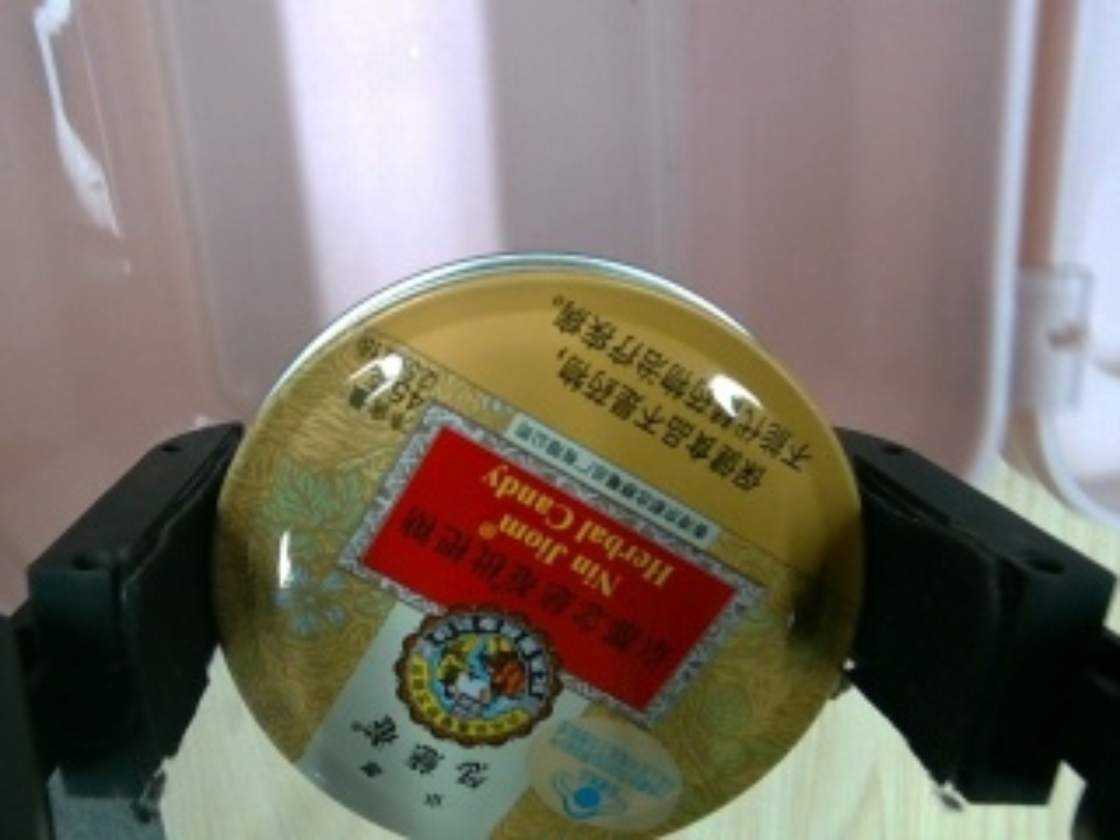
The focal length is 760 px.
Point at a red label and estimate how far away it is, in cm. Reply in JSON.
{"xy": [491, 537], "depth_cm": 6.9}
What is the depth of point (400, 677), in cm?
7.3
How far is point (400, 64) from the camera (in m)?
0.214
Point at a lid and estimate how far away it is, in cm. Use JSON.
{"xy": [145, 176], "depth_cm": 21.8}
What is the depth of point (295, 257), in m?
0.225
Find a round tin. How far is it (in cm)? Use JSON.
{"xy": [540, 547], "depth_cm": 7.0}
